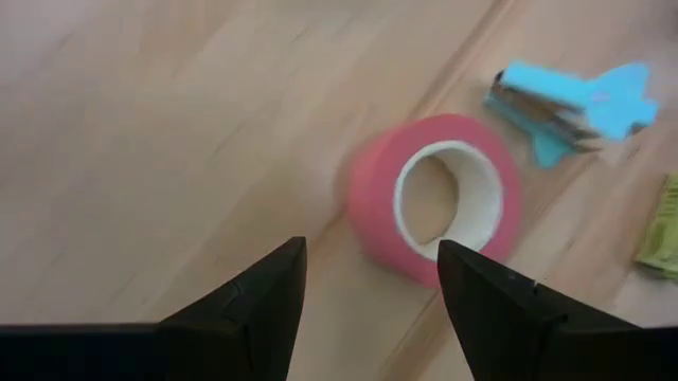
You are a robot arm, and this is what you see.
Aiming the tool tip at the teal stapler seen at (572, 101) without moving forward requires 8.2 cm right and 4.4 cm up.
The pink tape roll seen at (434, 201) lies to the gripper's right.
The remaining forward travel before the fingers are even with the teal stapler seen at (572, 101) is 4.4 cm.
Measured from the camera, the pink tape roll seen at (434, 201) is 17.3 cm away.
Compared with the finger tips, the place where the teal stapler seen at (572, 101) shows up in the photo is higher.
